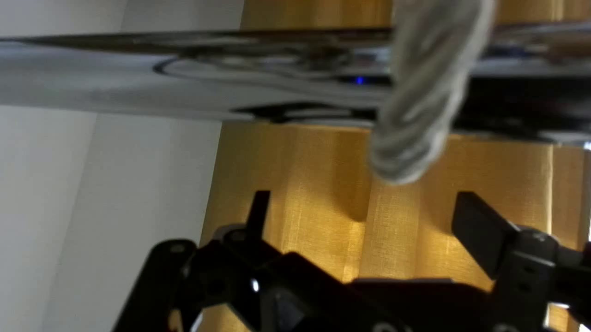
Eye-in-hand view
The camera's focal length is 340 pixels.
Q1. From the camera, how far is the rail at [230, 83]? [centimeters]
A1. 8.7 cm

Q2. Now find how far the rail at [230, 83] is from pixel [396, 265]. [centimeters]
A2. 74.8 cm

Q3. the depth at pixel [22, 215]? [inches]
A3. 48.4 in

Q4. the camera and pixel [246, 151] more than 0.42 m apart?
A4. yep

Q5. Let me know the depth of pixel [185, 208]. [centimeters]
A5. 124.6 cm

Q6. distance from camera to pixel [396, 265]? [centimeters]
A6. 75.4 cm

